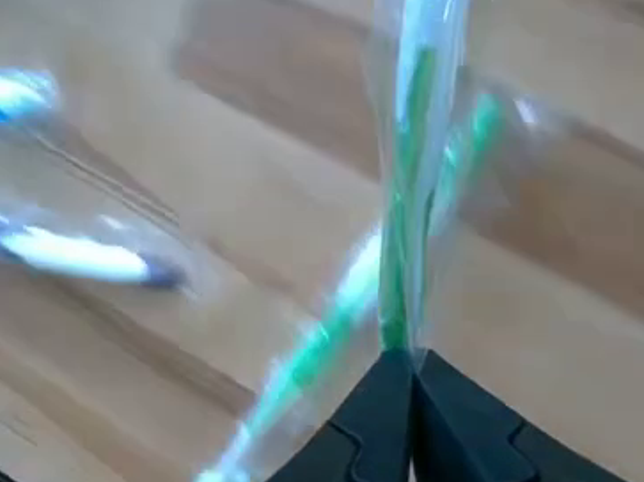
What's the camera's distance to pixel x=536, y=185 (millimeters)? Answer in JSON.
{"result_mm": 171}
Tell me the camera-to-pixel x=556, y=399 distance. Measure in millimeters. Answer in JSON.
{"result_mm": 174}
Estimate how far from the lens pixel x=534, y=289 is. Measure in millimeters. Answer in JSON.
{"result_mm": 174}
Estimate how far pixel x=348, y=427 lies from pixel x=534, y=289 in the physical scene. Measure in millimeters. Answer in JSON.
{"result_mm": 121}
